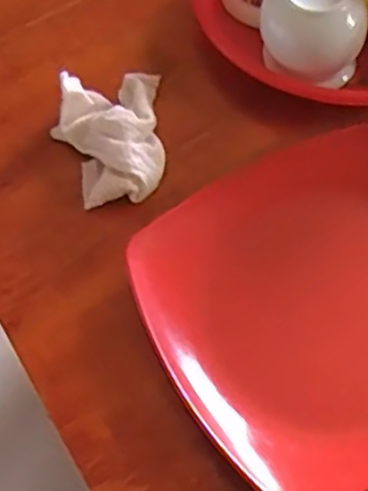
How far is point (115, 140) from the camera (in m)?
0.453
